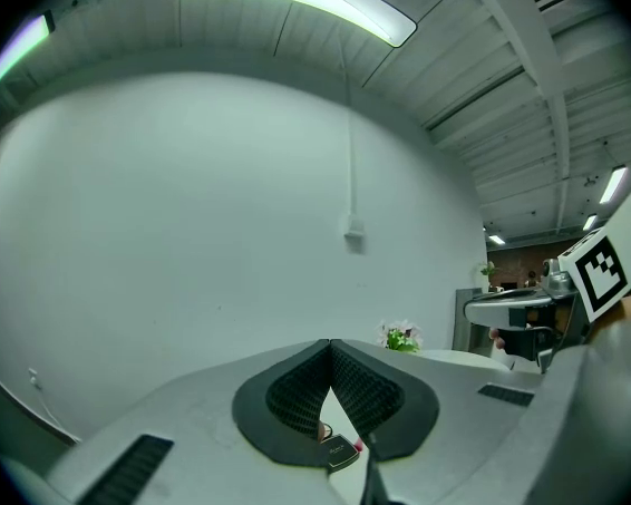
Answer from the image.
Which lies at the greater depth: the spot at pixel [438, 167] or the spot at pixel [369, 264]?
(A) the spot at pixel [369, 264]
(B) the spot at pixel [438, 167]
B
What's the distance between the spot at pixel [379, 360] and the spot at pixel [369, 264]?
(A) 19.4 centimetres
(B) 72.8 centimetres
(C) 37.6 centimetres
B
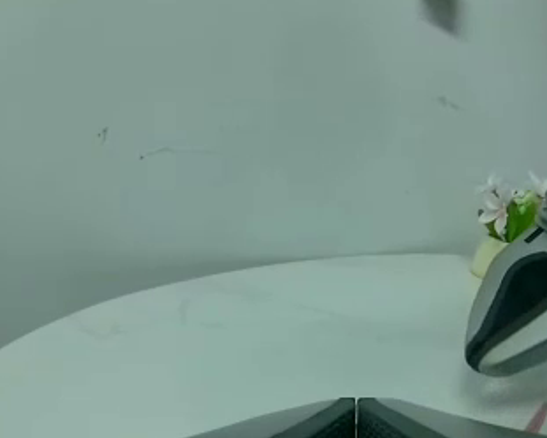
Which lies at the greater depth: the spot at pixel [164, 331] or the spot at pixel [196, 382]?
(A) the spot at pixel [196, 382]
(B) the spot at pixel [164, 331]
B
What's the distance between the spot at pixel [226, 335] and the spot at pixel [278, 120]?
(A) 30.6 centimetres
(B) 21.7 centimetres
A
